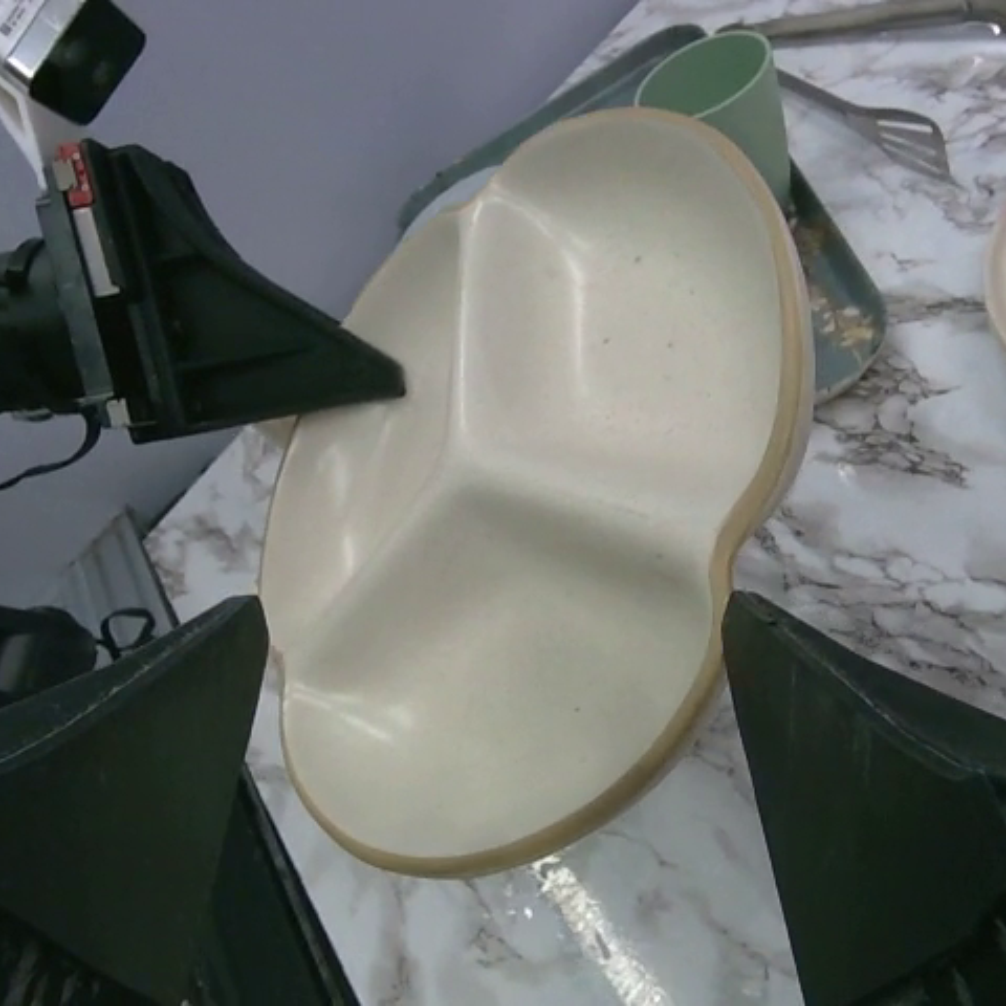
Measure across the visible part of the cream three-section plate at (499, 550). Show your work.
True span ≈ 19.8 cm
Edges: (395, 869), (666, 113)
Span in pixels = √((666 − 395)² + (869 − 113)²) = 803 px
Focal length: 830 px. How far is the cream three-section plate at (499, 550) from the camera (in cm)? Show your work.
Distance from the camera = focal length × true span ÷ span in pixels = 830 × 19.8 ÷ 803 = 20.5 cm
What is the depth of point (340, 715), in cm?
24.5
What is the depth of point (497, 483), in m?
0.218
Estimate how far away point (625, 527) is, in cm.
18.3
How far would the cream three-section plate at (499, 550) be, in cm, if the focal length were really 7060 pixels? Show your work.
Distance from the camera = focal length × true span ÷ span in pixels = 7060 × 19.8 ÷ 803 = 174.1 cm
